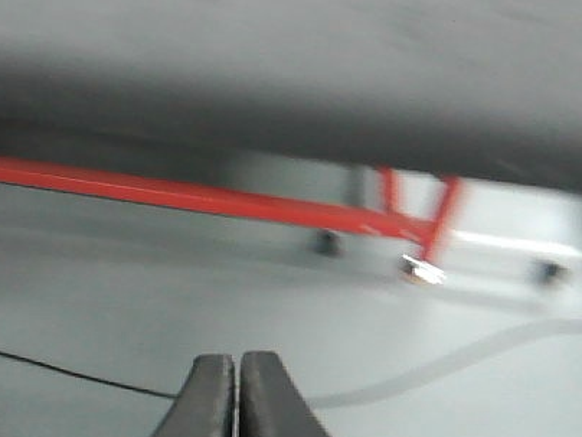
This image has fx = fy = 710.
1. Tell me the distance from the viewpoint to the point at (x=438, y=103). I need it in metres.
0.658 metres
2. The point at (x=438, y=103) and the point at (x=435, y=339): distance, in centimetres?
100.1 centimetres
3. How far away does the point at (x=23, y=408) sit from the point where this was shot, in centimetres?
126.1 centimetres
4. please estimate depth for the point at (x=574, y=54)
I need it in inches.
29.2 inches
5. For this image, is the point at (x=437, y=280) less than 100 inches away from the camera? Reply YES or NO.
YES
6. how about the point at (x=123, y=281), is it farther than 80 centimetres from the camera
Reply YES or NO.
YES
